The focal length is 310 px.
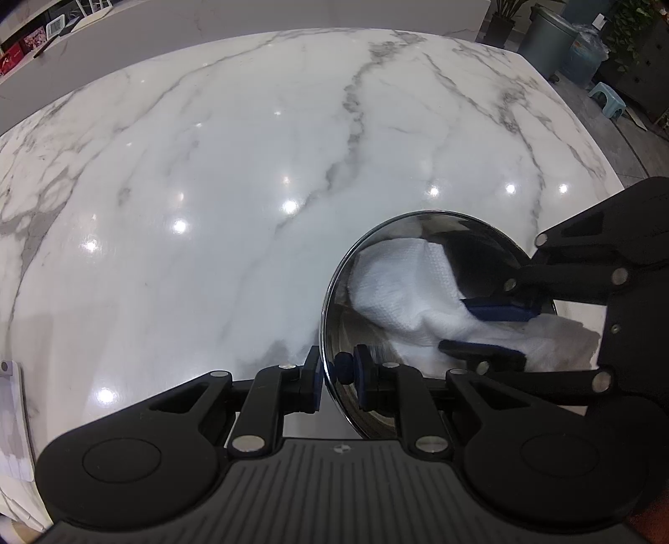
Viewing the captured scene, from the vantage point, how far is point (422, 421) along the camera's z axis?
6.8 centimetres

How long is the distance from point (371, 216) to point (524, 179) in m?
0.176

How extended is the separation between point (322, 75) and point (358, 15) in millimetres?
1113

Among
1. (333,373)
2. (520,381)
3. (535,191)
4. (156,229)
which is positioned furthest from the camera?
(535,191)

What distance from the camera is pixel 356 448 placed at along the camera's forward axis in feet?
0.194

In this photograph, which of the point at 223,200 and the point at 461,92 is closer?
the point at 223,200

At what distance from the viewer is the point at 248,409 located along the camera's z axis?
74mm

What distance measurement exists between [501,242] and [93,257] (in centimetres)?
29.1

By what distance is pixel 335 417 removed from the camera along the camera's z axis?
0.176 meters

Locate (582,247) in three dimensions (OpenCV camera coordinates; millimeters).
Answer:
(102, -13, 102)

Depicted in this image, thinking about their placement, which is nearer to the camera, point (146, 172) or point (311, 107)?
point (146, 172)

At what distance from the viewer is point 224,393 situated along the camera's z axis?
0.083 metres

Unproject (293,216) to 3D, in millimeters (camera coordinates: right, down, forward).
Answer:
(-34, -46, 222)

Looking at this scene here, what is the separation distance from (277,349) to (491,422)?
14.6 centimetres

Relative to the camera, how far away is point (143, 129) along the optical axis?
0.244 meters

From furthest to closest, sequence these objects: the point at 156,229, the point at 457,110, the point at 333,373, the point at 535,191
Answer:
the point at 457,110 > the point at 535,191 > the point at 156,229 > the point at 333,373

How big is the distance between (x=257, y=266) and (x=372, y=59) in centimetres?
30.1

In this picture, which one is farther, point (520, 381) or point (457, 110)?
point (457, 110)

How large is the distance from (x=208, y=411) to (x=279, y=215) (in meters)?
0.171

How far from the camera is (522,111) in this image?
317 mm

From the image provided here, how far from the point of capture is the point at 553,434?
53mm

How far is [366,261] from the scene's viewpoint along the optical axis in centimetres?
16.6

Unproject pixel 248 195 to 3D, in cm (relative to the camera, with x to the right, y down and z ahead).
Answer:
(-6.9, -6.4, 22.5)
